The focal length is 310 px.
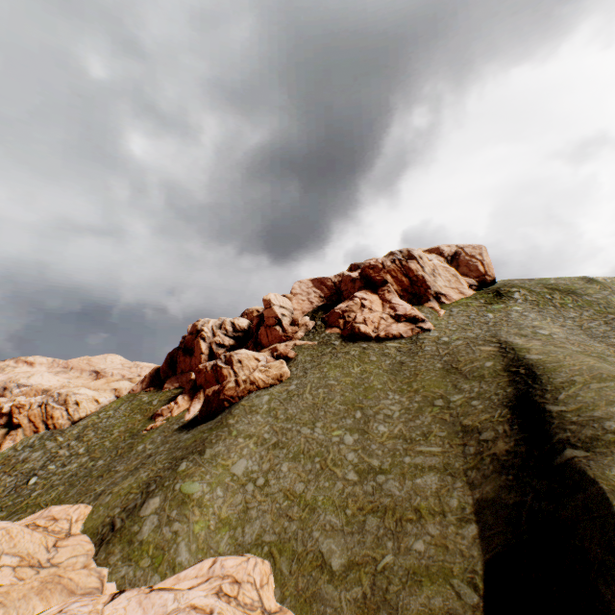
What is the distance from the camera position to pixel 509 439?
18.8 meters

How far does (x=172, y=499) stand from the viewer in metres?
21.5

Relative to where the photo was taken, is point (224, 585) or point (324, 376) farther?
point (324, 376)

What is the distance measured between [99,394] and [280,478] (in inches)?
1864

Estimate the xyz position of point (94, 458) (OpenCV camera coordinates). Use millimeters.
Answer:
(-25286, 17980, 36531)

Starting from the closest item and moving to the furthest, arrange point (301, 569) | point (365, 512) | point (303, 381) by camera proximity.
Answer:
point (301, 569), point (365, 512), point (303, 381)

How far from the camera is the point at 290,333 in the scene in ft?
163

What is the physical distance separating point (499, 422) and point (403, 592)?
40.1 ft

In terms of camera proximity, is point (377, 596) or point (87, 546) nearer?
point (377, 596)

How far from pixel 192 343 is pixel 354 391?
118 ft

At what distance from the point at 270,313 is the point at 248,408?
883 inches

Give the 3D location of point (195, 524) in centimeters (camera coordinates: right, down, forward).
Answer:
(-712, 1377, 1955)

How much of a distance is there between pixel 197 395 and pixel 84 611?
105ft

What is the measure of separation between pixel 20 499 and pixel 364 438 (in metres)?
36.4

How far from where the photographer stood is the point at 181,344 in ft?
193

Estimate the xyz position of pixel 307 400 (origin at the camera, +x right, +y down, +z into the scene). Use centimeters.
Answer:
(-5, 946, 3136)

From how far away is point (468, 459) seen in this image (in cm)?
1962

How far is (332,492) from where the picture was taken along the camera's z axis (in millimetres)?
20672

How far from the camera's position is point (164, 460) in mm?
27203

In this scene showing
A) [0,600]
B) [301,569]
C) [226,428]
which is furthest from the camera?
[226,428]

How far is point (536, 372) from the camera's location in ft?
78.1

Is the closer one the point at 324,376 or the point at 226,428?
the point at 226,428

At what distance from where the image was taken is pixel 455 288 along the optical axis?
52.2 m
